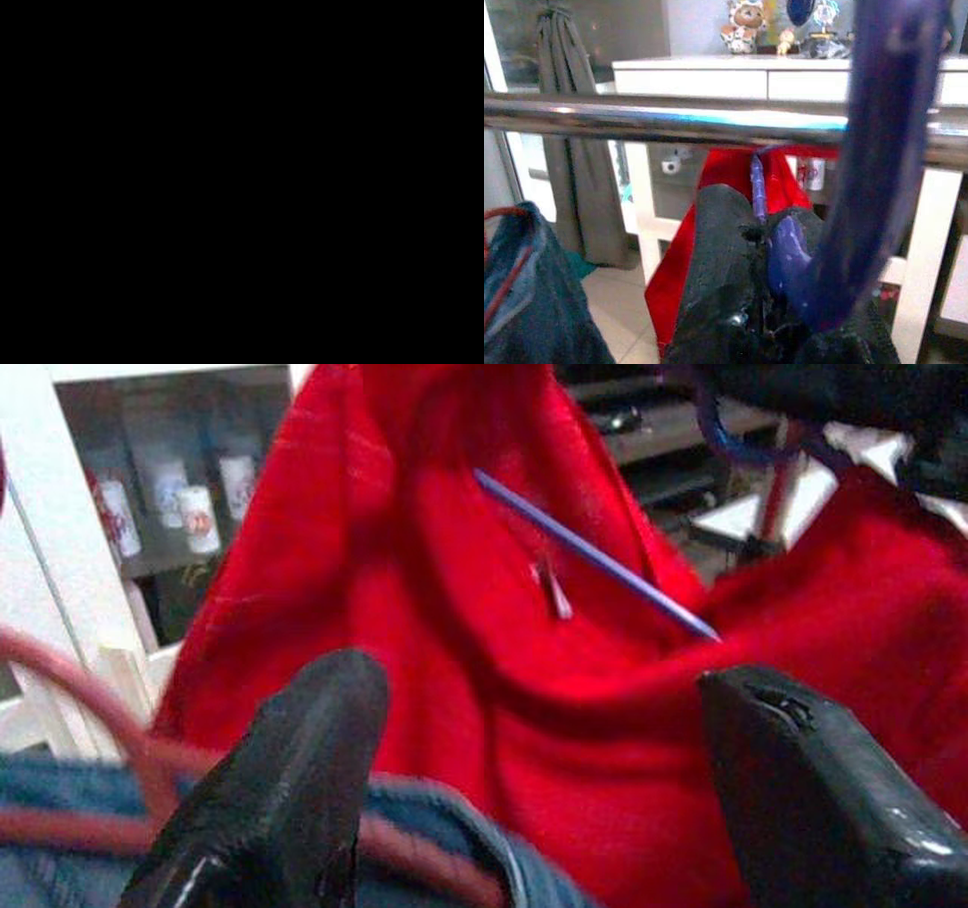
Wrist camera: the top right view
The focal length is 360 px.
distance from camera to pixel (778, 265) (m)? I'd say 0.06 meters.
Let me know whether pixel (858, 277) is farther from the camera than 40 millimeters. Yep.
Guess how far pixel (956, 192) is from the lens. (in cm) Pixel (956, 192) sits about 66 centimeters away.
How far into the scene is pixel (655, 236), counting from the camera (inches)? Its depth is about 37 inches.
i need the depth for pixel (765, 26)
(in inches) Its depth is about 36 inches.
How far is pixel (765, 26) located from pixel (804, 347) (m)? Around 0.96 meters.
